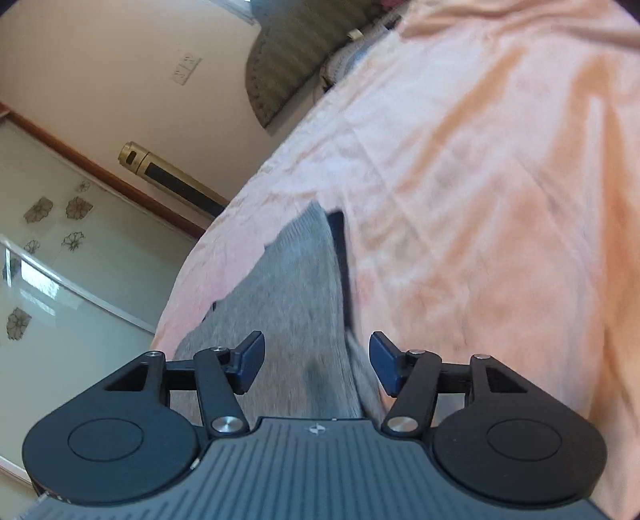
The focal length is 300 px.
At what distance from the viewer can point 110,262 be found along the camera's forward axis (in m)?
1.134

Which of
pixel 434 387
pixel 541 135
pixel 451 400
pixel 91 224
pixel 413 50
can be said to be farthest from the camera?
pixel 91 224

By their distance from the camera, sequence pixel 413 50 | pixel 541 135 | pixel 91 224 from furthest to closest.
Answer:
1. pixel 91 224
2. pixel 413 50
3. pixel 541 135

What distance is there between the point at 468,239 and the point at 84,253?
1438mm

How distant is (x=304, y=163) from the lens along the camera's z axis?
1.559 ft

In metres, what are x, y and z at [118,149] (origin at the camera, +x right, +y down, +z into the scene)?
(-1.094, -0.652, 1.273)

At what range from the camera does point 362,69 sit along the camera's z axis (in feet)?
1.650

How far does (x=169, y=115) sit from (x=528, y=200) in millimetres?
1570

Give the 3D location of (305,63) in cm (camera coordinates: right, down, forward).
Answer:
(-5.2, -93.5, 112.4)

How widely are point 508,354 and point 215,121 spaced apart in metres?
1.508

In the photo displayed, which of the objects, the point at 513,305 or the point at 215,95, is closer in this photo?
the point at 513,305

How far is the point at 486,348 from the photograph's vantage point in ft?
0.389

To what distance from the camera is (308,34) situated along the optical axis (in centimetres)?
103.0

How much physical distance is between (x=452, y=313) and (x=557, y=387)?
0.229 feet

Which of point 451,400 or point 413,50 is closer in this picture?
point 451,400

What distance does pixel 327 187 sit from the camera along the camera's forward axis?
34.9 cm

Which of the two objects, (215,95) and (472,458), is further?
(215,95)

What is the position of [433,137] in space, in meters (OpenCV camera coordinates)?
(0.098, -0.110, 0.220)

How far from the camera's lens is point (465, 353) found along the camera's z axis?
12.7 centimetres

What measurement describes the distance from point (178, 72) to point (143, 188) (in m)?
0.696

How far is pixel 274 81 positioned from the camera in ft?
3.850

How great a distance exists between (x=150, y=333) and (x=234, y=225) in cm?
73.9

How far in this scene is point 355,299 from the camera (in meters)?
0.214
